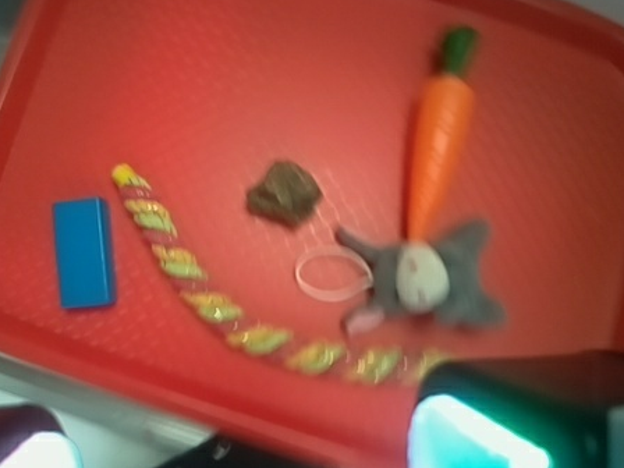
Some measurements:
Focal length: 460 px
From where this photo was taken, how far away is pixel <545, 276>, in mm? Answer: 272
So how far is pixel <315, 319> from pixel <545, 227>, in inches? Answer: 5.6
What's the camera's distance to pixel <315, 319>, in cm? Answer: 25.4
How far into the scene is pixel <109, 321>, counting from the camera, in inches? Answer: 9.6
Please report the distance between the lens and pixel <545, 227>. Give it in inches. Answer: 10.9
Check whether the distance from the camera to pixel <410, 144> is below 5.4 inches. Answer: no
